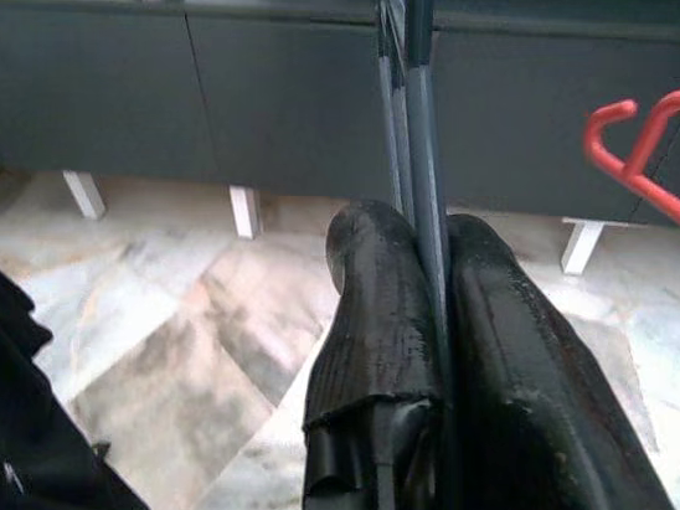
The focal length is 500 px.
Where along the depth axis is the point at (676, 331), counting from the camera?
Approximately 96.0 cm
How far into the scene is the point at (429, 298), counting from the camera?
Approximately 6.9 cm
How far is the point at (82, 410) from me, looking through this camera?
Approximately 89.3 cm
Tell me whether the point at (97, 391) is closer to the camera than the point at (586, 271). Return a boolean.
True
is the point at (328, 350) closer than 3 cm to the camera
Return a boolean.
False
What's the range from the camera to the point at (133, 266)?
Approximately 113.6 cm
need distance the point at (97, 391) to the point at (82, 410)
Approximately 3.9 cm
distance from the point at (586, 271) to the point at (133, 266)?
Approximately 100.8 cm
